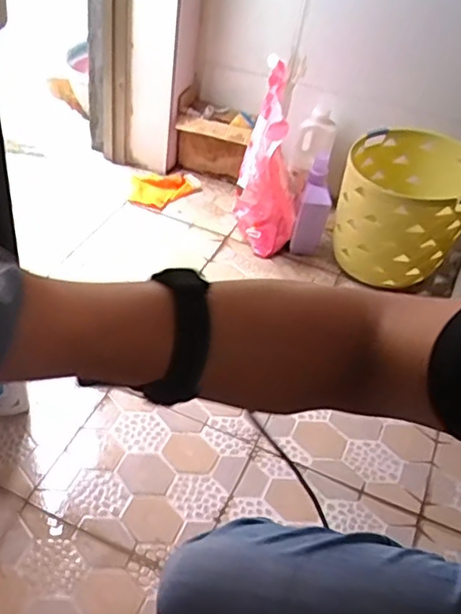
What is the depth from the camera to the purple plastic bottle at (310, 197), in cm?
148.0
